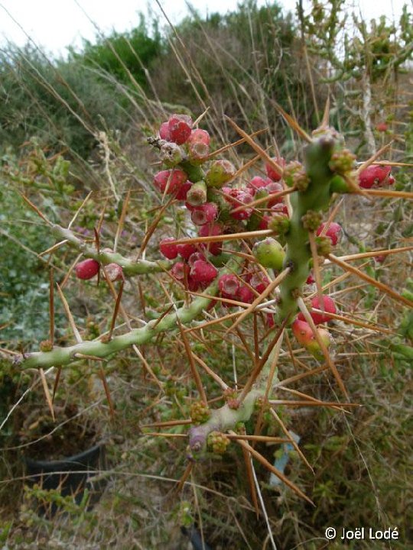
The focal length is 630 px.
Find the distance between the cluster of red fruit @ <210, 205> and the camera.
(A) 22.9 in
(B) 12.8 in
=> B
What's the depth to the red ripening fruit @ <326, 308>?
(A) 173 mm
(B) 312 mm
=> B
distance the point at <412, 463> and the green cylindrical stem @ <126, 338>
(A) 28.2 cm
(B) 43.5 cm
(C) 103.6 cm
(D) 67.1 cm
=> A
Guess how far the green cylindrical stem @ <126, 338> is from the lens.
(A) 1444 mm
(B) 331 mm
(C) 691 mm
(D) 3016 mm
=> B
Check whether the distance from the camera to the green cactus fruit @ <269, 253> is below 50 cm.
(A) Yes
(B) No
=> A
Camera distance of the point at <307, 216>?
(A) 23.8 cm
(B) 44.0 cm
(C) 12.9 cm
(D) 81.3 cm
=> A
